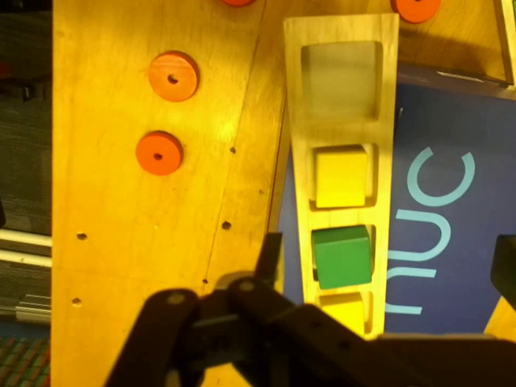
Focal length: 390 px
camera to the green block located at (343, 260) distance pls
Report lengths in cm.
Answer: 23.1 centimetres
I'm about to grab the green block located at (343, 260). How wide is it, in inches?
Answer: 1.4 inches
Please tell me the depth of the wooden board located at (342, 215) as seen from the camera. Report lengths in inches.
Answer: 9.1 inches
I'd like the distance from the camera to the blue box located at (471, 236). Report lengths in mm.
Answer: 264 millimetres
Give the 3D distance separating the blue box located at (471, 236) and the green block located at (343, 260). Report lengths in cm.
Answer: 9.4 centimetres
